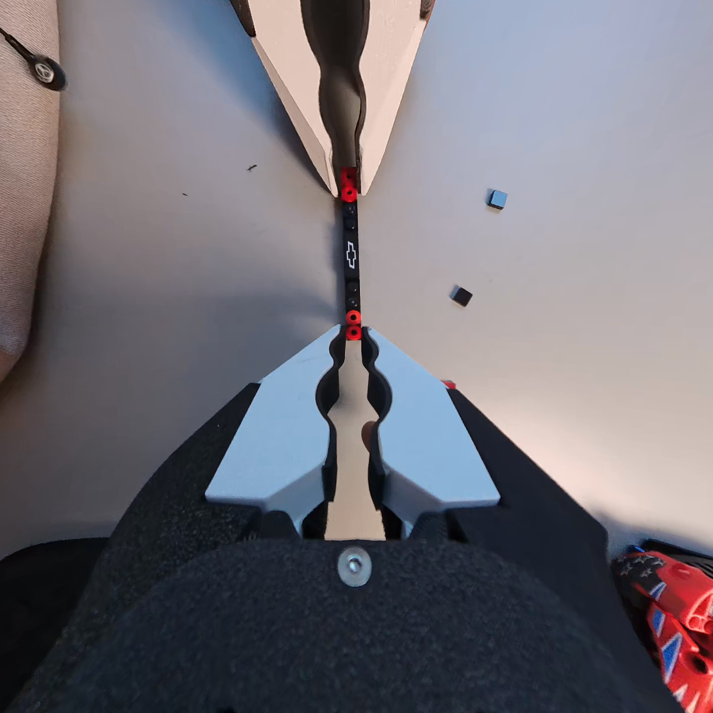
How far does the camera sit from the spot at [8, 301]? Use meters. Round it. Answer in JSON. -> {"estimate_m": 0.14}
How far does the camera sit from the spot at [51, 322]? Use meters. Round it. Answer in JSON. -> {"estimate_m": 0.16}
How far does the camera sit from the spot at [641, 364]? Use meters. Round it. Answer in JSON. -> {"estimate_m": 0.17}
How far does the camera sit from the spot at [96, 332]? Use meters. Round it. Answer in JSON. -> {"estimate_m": 0.16}
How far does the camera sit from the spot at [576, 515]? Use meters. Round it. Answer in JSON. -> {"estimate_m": 0.17}
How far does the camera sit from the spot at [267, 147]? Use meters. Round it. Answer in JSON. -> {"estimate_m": 0.16}
